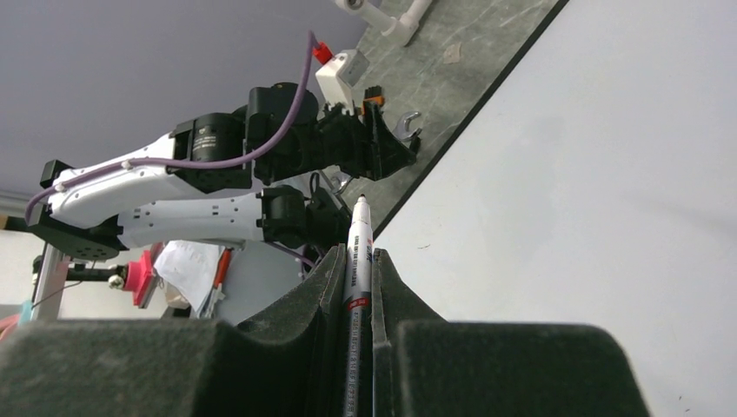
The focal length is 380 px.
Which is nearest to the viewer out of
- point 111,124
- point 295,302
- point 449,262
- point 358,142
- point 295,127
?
point 295,302

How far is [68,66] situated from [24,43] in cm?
5.5

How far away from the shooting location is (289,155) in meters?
0.415

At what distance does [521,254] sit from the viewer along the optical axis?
0.289 metres

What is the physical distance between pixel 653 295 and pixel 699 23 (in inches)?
6.61

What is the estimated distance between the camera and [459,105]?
545mm

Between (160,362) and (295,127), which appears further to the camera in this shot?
(295,127)

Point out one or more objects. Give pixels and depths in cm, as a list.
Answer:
- marker (358, 233): 15.2 cm

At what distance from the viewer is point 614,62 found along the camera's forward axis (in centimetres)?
24.8

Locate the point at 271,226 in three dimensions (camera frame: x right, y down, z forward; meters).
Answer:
(-0.157, 0.030, 0.572)

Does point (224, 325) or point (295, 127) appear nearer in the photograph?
point (224, 325)

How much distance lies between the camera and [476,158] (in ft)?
0.972

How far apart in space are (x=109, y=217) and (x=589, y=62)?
57.2 cm

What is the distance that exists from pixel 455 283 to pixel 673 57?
217mm

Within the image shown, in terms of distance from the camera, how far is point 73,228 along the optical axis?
1.540 ft

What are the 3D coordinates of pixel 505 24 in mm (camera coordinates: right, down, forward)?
(180, -252, 518)

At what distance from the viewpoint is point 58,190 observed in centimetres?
44.3

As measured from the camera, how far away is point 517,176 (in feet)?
0.927
